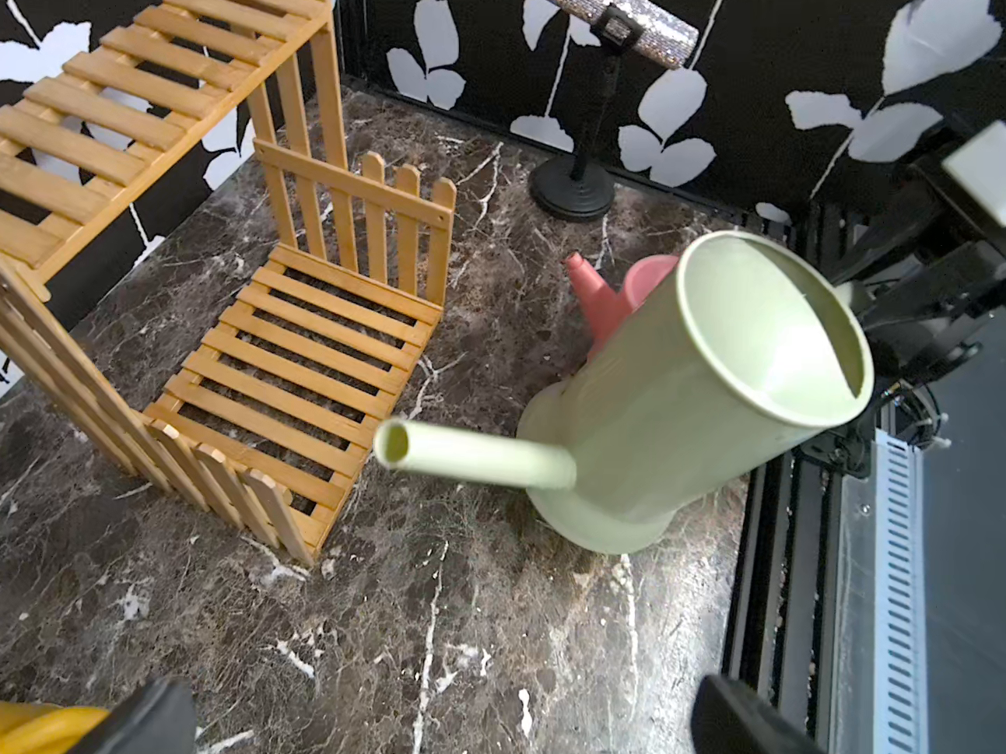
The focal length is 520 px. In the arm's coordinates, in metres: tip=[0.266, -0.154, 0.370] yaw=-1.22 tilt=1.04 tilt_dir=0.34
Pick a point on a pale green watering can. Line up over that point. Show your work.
Pale green watering can: at (735, 366)
Spot straight below the gripper: (428, 745)
Error right in the image ≈ 0.140 m
Error up in the image ≈ 0.136 m
Image right, in the arm's axes = (cos(yaw), sin(yaw)) = (cos(-1.22), sin(-1.22)) = (0.344, -0.939)
Image up, in the arm's axes = (-sin(yaw), cos(yaw)) = (0.939, 0.344)
Move = error right × image right + error up × image up = 0.140 × (0.344, -0.939) + 0.136 × (0.939, 0.344) = (0.176, -0.085) m
Goal = tip + move = (0.266, -0.154) + (0.176, -0.085) = (0.442, -0.239) m
Distance to move = √(0.176² + (-0.085)²) = 0.195 m
Lined up to begin with (within 0.02 m)? 0.195 ≥ 0.02, so no
